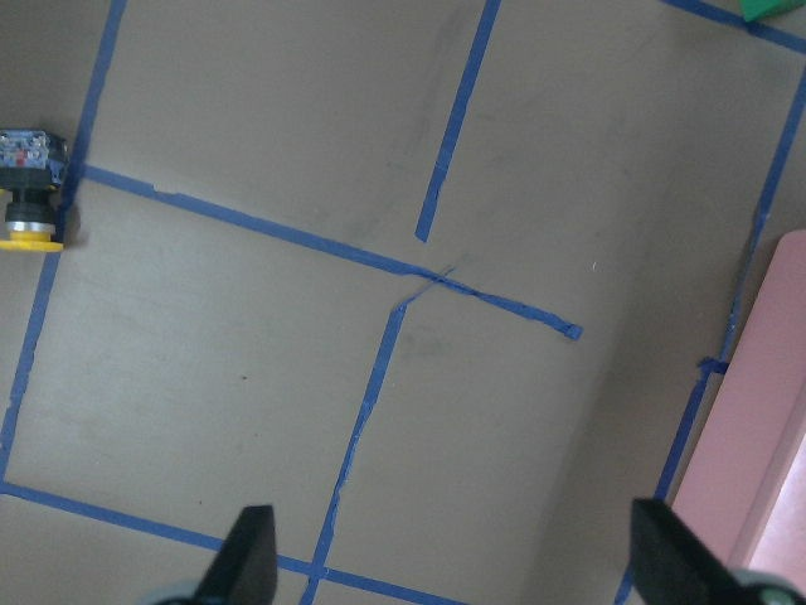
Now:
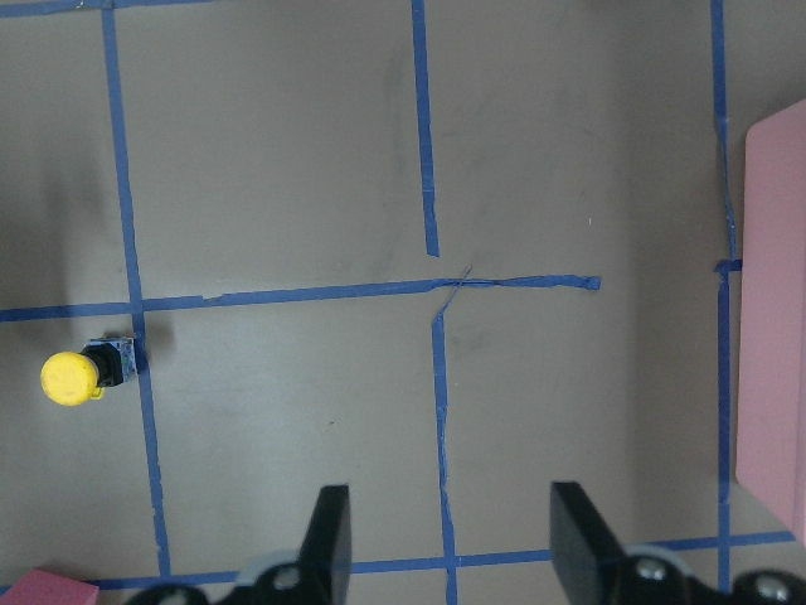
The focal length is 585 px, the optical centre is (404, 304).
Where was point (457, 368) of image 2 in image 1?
[400, 368]
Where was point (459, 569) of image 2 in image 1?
[322, 581]
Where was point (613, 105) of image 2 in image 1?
[662, 156]
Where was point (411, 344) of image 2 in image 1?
[361, 325]
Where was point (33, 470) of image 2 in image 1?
out of view
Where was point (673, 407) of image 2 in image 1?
[605, 489]
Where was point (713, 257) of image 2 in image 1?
[701, 351]
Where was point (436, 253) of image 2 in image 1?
[424, 238]
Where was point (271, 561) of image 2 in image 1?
[120, 503]
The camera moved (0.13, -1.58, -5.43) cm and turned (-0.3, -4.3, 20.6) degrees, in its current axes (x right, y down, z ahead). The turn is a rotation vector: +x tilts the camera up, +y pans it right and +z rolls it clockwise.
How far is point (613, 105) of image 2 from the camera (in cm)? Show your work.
Match in image 1: (662, 156)
Lens distortion: small
Corrected for the turn = (662, 156) rotated by (0.3, 4.3, -20.6) degrees = (643, 56)
Disparity in y = 56 - 105 = -49 px
Pixels from centre = 56 - 304 = -248 px
Depth = (focal length * move down - pixels from centre * move ahead) / disparity = (585 * (-1.58) - (-248) * (-5.43)) / (-49) = (-924.3 - 1346.64) / (-49) = -2270.94 / (-49) = 46.3 cm
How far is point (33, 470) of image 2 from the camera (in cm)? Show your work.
Match in image 1: out of view, so can't triangulate
Depth ~ 48.3 cm
